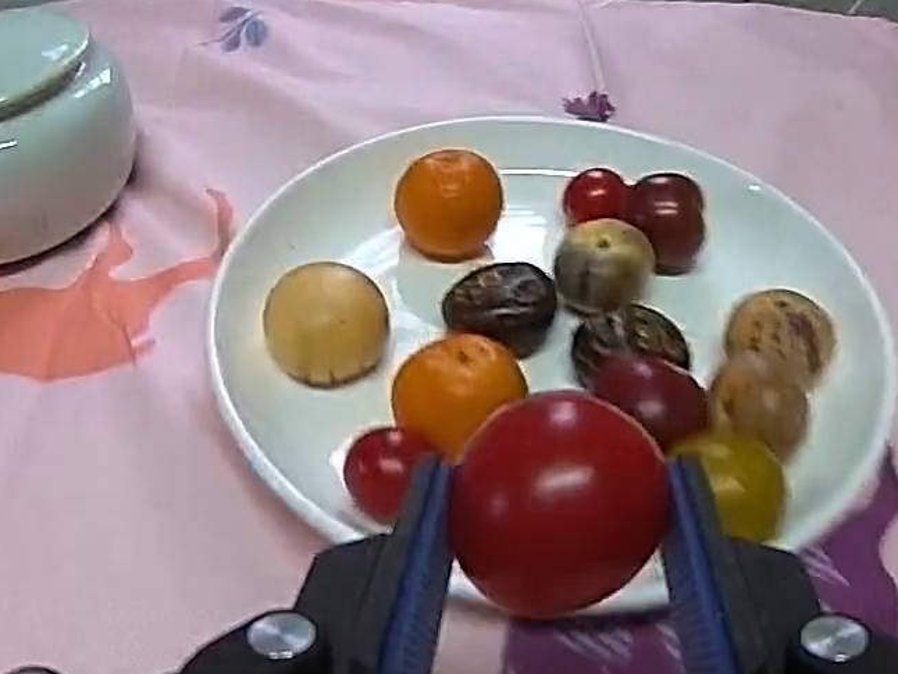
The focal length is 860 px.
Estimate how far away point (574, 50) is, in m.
0.515
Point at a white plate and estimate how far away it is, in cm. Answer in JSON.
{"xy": [294, 432], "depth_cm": 27.4}
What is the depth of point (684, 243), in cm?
35.8
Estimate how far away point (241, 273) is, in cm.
31.0
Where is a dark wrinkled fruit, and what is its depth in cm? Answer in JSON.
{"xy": [502, 300], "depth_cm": 31.4}
